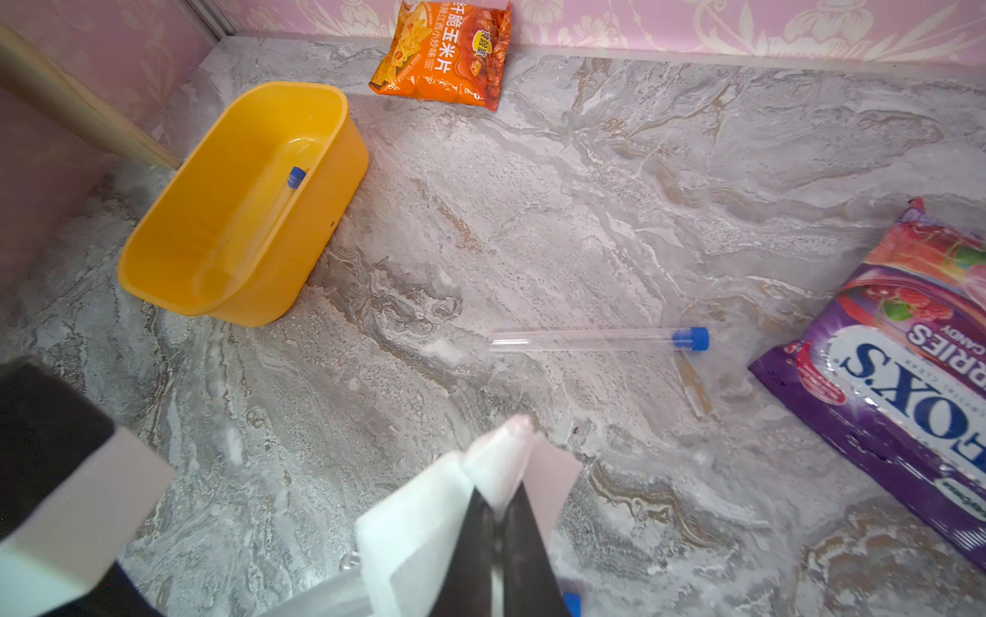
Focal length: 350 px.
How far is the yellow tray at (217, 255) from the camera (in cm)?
35.6
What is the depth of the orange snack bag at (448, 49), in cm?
39.3
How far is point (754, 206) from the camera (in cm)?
28.2
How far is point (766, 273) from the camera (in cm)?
26.0
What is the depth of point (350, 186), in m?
0.37
